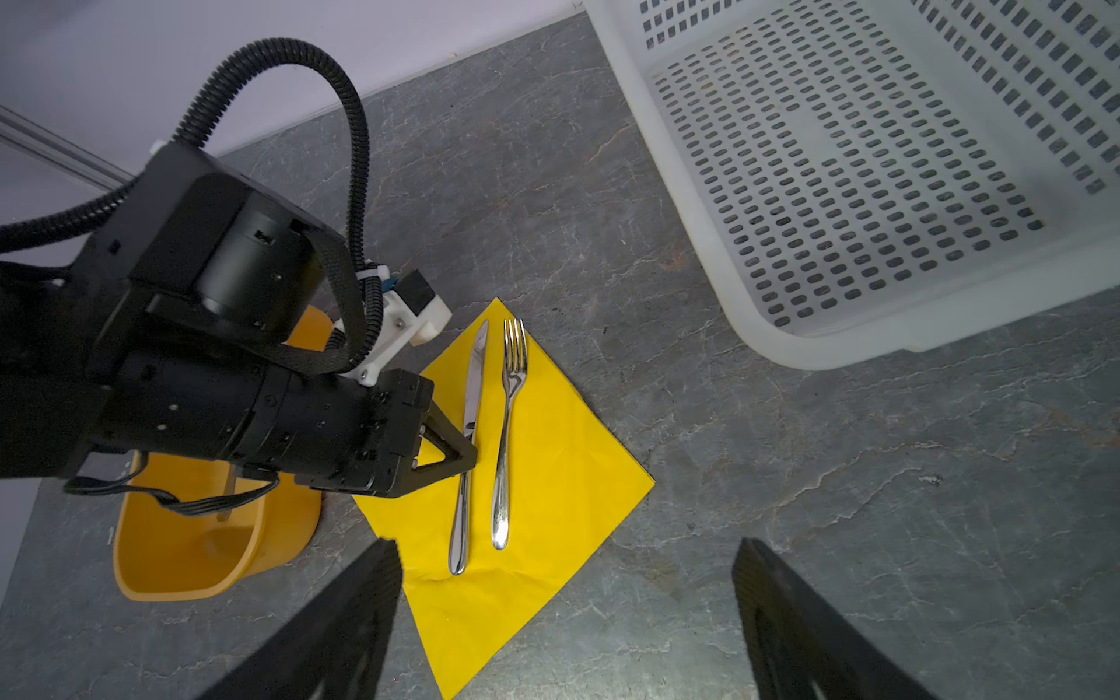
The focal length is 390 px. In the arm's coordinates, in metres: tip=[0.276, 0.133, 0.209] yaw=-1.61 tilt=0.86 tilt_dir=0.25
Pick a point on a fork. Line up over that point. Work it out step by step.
Fork: at (515, 373)
Going straight down, the gripper lands at: (652, 511)
Offset right in the image ≈ -0.104 m
Offset up in the image ≈ 0.099 m
Image right, in the arm's axes = (cos(yaw), sin(yaw)) = (cos(-1.61), sin(-1.61)) = (-0.039, -0.999)
Image up, in the arm's axes = (-sin(yaw), cos(yaw)) = (0.999, -0.039)
Move = offset right × image right + offset up × image up = -0.104 × (-0.039, -0.999) + 0.099 × (0.999, -0.039) = (0.103, 0.100) m
New position = tip + move = (0.276, 0.133) + (0.103, 0.100) = (0.379, 0.233) m
Distance to move = √(0.103² + 0.100²) = 0.144 m
Lined up already (within 0.02 m)? 0.144 ≥ 0.02, so no
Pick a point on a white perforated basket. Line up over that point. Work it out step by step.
White perforated basket: at (884, 147)
Going straight down, the gripper lands at: (652, 511)
Offset right in the image ≈ 0.187 m
Offset up in the image ≈ 0.231 m
Image right, in the arm's axes = (cos(yaw), sin(yaw)) = (cos(-1.61), sin(-1.61)) = (-0.039, -0.999)
Image up, in the arm's axes = (-sin(yaw), cos(yaw)) = (0.999, -0.039)
Move = offset right × image right + offset up × image up = 0.187 × (-0.039, -0.999) + 0.231 × (0.999, -0.039) = (0.223, -0.196) m
New position = tip + move = (0.276, 0.133) + (0.223, -0.196) = (0.499, -0.063) m
Distance to move = √(0.223² + (-0.196)²) = 0.297 m
Lined up already (within 0.02 m)? 0.297 ≥ 0.02, so no
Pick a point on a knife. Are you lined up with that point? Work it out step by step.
Knife: at (457, 560)
Going straight down, the gripper lands at: (652, 511)
Offset right in the image ≈ -0.148 m
Offset up in the image ≈ -0.033 m
Image right, in the arm's axes = (cos(yaw), sin(yaw)) = (cos(-1.61), sin(-1.61)) = (-0.039, -0.999)
Image up, in the arm's axes = (-sin(yaw), cos(yaw)) = (0.999, -0.039)
Move = offset right × image right + offset up × image up = -0.148 × (-0.039, -0.999) + (-0.033) × (0.999, -0.039) = (-0.027, 0.149) m
New position = tip + move = (0.276, 0.133) + (-0.027, 0.149) = (0.249, 0.282) m
Distance to move = √((-0.027)² + 0.149²) = 0.151 m
Lined up (within 0.02 m)? 0.151 ≥ 0.02, so no
